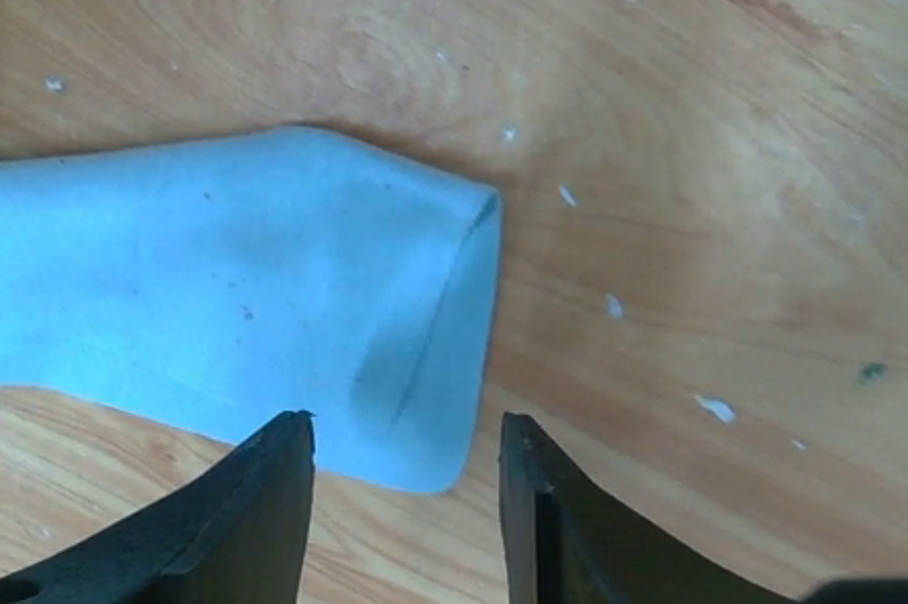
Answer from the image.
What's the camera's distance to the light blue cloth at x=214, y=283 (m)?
0.164
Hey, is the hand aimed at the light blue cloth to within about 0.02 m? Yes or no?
no
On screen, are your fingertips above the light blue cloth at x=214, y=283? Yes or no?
no
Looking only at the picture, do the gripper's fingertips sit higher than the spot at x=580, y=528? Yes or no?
yes
